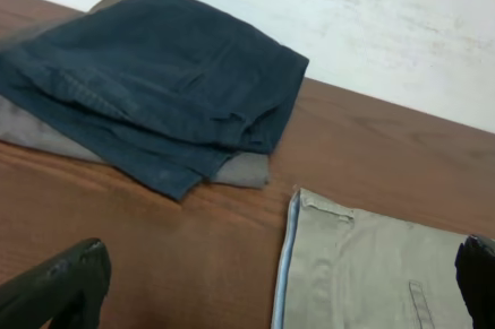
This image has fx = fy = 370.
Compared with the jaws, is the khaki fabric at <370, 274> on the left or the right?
Right
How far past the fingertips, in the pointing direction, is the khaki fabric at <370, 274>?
15.6 cm
